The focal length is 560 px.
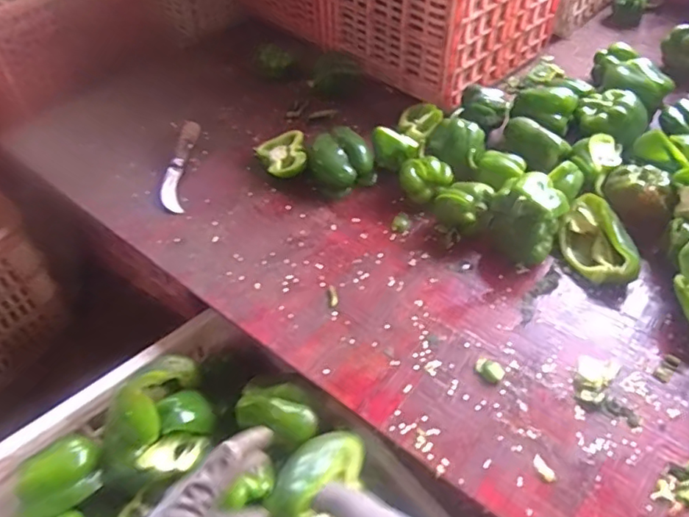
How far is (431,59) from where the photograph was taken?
901 millimetres

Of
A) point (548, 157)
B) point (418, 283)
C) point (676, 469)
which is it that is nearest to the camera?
point (676, 469)

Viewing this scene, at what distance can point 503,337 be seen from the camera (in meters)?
0.646

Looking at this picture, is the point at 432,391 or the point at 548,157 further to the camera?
the point at 548,157

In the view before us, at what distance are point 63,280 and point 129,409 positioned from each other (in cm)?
57.4

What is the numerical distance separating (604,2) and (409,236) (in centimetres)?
89.9

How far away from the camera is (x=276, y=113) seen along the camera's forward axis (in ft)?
3.128

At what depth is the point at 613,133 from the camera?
81.2 centimetres

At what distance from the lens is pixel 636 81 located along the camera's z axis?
86.7 centimetres

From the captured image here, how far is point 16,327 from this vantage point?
1100mm

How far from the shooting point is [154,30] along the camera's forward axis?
1288mm

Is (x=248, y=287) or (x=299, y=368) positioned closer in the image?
(x=299, y=368)

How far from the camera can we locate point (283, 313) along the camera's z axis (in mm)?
676

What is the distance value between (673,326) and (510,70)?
568 millimetres

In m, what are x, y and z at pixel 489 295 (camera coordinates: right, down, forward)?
(0.179, 0.043, 0.687)

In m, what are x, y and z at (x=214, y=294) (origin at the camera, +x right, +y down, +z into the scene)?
(-0.159, 0.041, 0.700)

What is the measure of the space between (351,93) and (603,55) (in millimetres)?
467

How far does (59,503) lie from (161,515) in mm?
326

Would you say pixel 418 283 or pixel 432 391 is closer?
pixel 432 391

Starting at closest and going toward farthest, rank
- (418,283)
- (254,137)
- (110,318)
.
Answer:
(418,283), (254,137), (110,318)

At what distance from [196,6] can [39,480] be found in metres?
1.082

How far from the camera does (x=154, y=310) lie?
1.280 m

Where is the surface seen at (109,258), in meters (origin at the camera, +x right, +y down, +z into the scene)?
(-0.476, -0.005, 1.160)
